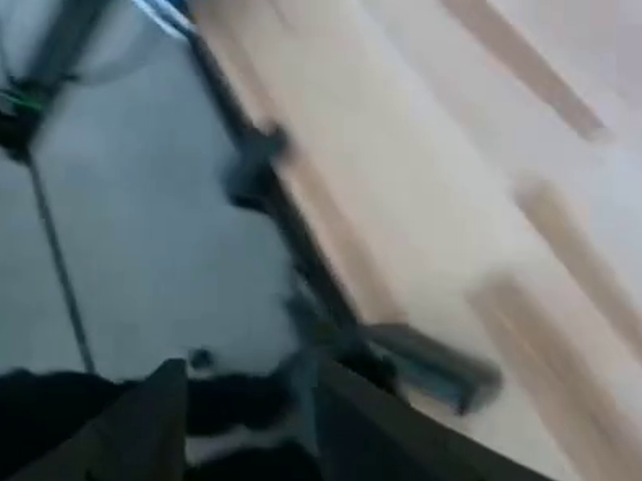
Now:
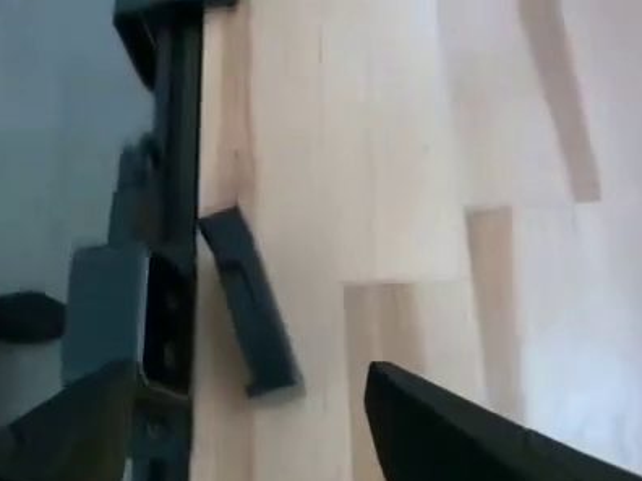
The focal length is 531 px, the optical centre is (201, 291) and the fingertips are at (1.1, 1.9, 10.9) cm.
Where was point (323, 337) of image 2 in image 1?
[476, 340]
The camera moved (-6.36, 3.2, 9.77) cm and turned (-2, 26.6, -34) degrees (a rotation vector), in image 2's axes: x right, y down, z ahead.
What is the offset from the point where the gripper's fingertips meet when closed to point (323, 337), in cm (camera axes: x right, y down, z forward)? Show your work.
In image 1: (476, 340)
Lens distortion: small
With the camera's turn undone = (476, 340) rotated by (2, -26.6, 34) degrees = (161, 381)
Disparity in x = 161 - 323 = -162 px
Pixels from centre = 161 - 201 = -40 px
Depth = (focal length · move right - pixels from centre · move ahead) / disparity = (531 · (-6.36) - (-40) · 9.77) / (-162) = (-3377.16 - (-390.8)) / (-162) = -2986.36 / (-162) = 18.4 cm
Right of the camera = (x - centre x) · depth / focal length = (323 - 201) · 18.4 / 531 = 4.2 cm
Down from the camera = (y - centre y) · depth / focal length = (337 - 291) · 18.4 / 531 = 1.6 cm
From the fingertips = (right, down, depth) - fingertips = (4.2, 1.6, 18.4) - (1.1, 1.9, 10.9) = (3.1, -0.3, 7.5) cm
Between the fingers? no
